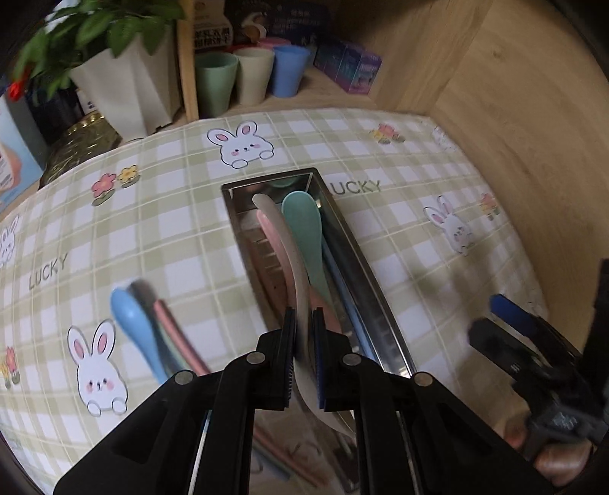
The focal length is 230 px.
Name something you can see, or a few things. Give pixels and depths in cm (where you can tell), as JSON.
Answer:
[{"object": "cream spoon", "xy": [295, 266]}, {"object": "steel tray", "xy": [380, 301], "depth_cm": 18.0}]

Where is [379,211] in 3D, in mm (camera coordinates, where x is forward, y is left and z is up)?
(273, -94, 52)

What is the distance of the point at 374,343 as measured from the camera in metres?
0.195

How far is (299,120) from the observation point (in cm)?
32.7

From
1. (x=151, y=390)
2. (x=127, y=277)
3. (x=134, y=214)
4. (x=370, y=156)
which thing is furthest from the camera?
(x=370, y=156)

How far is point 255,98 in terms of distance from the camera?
35.4 centimetres

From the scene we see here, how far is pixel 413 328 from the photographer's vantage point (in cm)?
21.5

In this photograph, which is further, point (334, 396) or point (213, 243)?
point (213, 243)

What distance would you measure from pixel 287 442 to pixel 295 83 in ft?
1.760

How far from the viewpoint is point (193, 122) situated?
284 millimetres

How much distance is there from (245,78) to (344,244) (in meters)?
0.329

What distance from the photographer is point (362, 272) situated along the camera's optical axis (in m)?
0.190

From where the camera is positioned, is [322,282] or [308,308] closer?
[308,308]

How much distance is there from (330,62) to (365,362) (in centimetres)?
64.7

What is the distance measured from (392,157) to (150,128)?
0.398 meters

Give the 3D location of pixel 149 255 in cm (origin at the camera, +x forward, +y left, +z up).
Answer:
(19.6, 15.1, -0.2)

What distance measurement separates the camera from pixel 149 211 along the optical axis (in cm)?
21.5

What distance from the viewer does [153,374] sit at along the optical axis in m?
0.152
